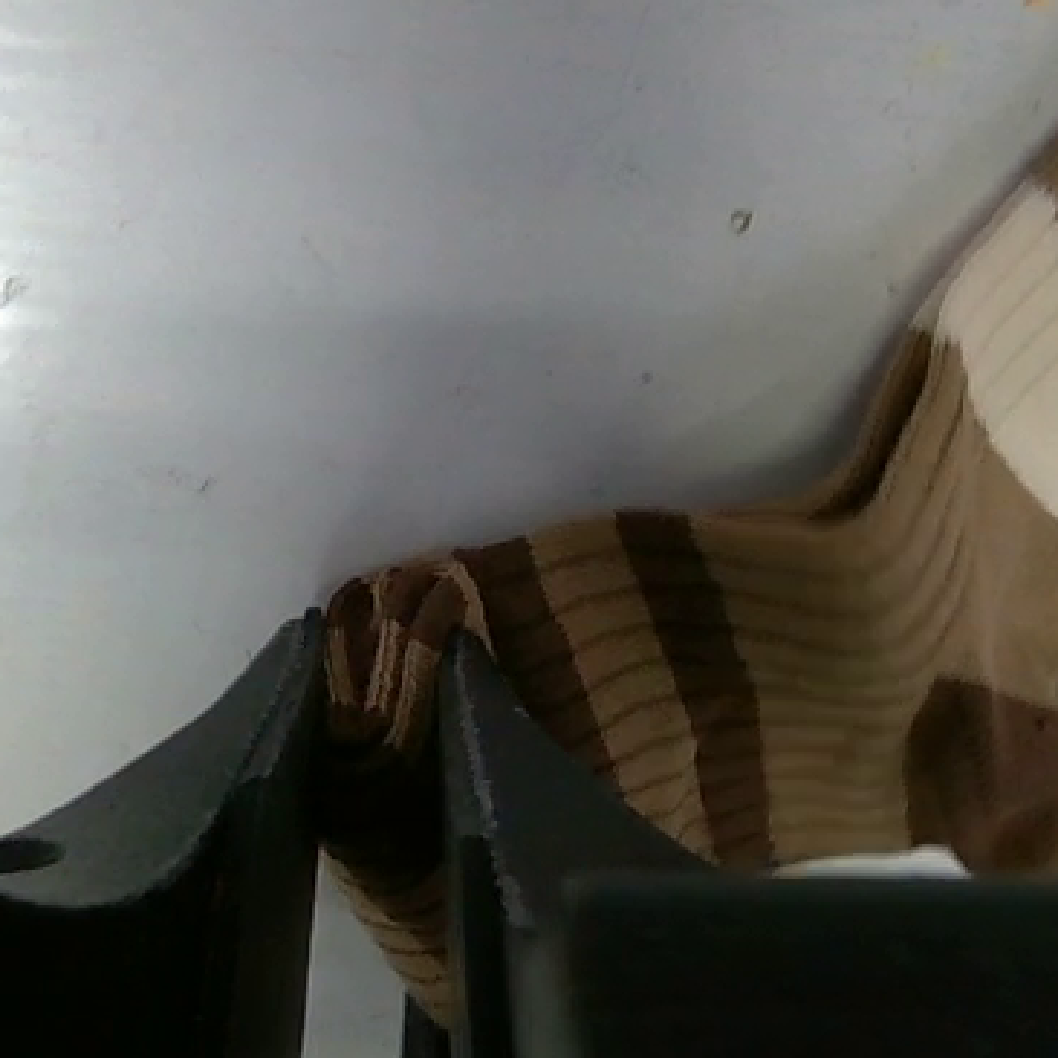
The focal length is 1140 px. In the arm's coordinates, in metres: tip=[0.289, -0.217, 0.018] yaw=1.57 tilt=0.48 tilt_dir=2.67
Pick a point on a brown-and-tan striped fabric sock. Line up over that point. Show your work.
Brown-and-tan striped fabric sock: at (819, 674)
Spot straight below the gripper: (387, 650)
Error right in the picture: about 0.064 m
Error up in the picture: about -0.013 m
Picture right, in the arm's axes = (cos(yaw), sin(yaw)) = (cos(1.57), sin(1.57)) = (0.001, 1.000)
Picture up, in the arm's axes = (-sin(yaw), cos(yaw)) = (-1.000, 0.001)
Move = error right * picture right + error up * picture up = 0.064 * (0.001, 1.000) + (-0.013) * (-1.000, 0.001) = (0.013, 0.064) m
Target = tip + move = (0.289, -0.217) + (0.013, 0.064) = (0.302, -0.153) m
Distance to move = sqrt(0.013^2 + 0.064^2) = 0.065 m
Lined up to begin with (within 0.02 m)? 0.065 >= 0.02, so no
